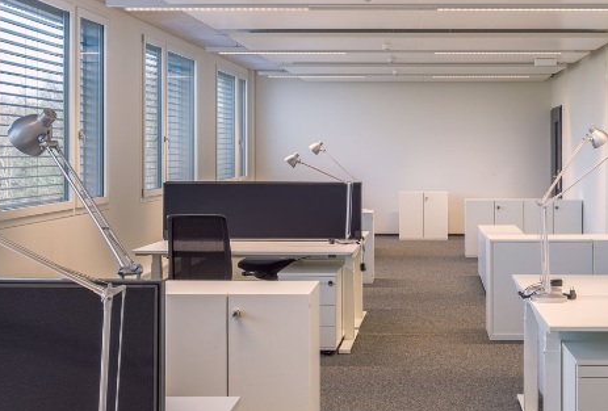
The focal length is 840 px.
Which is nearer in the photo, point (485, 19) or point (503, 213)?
point (485, 19)

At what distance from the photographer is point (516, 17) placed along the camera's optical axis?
6663mm

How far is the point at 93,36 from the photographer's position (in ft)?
25.6

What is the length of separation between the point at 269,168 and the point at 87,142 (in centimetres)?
677

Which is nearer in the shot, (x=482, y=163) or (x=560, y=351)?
(x=560, y=351)

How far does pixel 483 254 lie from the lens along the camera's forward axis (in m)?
7.45

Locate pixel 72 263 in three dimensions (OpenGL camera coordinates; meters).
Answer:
(-1.86, -0.47, -7.15)

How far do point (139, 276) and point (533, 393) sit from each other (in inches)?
116

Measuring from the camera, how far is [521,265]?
19.0ft

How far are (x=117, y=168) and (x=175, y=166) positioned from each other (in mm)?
2133

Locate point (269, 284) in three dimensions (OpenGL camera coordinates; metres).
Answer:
(-0.16, -0.38, -4.11)

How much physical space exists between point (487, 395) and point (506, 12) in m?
3.16

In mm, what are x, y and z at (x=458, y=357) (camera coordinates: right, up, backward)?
(1050, -1032, -5588)

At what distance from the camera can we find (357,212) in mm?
6320

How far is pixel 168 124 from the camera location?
994cm

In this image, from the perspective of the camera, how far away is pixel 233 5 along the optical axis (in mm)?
6368

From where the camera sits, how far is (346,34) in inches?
313

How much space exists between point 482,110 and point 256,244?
335 inches

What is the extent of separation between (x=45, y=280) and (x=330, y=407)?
311cm

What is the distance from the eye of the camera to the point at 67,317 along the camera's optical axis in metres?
1.61

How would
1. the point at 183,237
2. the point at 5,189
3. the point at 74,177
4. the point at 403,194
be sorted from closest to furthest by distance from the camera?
the point at 74,177 → the point at 183,237 → the point at 5,189 → the point at 403,194

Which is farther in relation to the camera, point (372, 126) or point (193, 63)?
point (372, 126)

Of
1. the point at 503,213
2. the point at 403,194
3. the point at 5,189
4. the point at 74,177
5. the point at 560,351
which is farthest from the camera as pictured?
the point at 403,194
